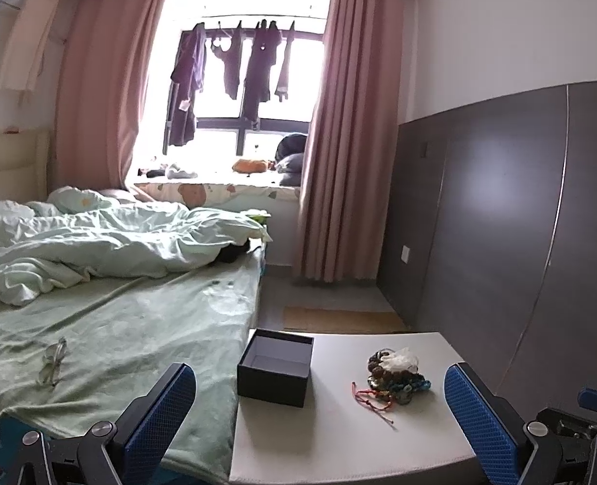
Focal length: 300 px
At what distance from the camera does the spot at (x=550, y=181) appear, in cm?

approximately 62.1 cm

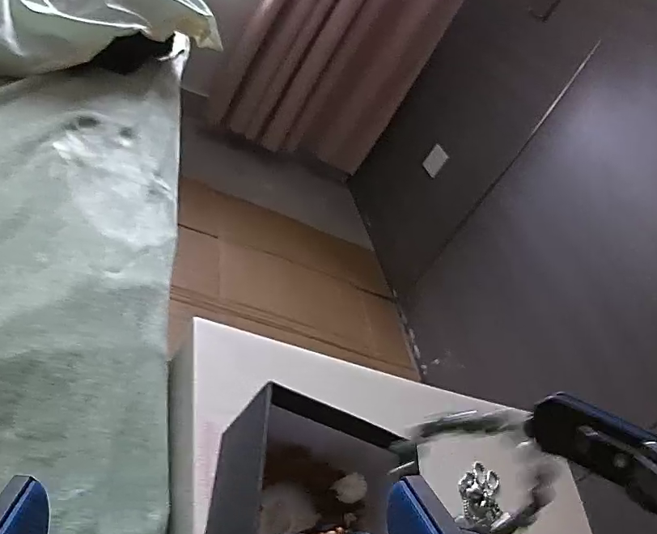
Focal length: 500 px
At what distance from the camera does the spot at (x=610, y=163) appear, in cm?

approximately 94.6 cm

